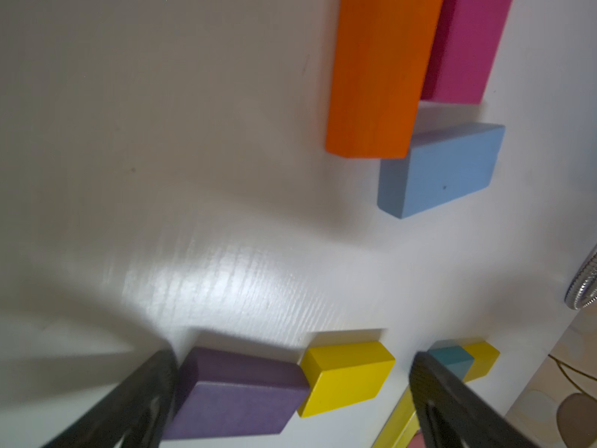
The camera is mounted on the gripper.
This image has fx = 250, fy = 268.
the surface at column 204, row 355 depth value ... 0.097 m
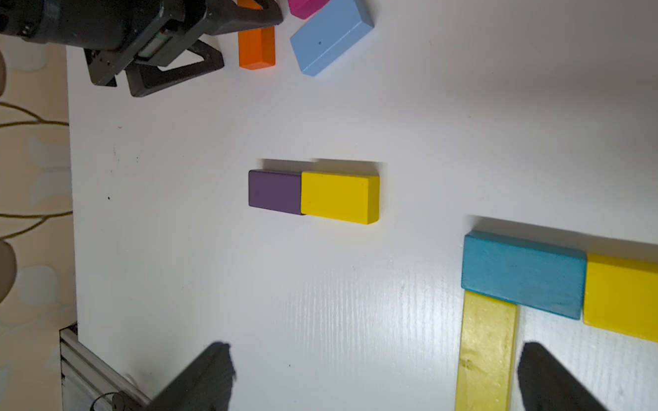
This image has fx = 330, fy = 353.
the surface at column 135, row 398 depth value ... 0.486 m
